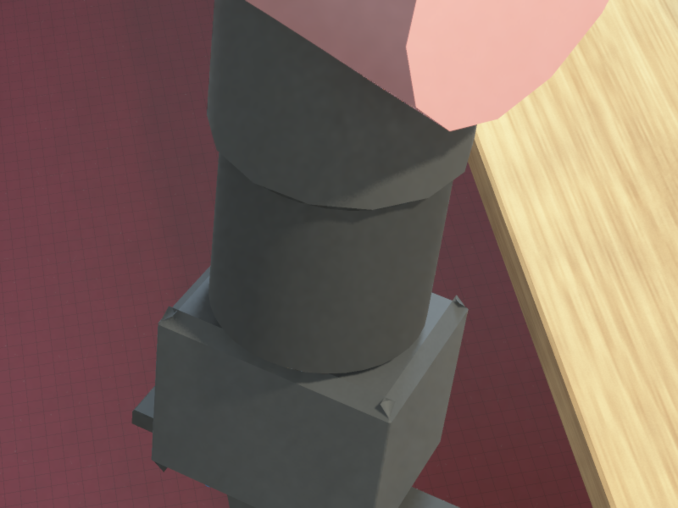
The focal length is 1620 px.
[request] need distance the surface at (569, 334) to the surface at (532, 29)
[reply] approx. 49.6 cm
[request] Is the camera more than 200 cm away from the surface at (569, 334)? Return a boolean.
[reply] false
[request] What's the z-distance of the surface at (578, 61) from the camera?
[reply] approx. 95.5 cm
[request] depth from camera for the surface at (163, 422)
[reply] approx. 43.6 cm
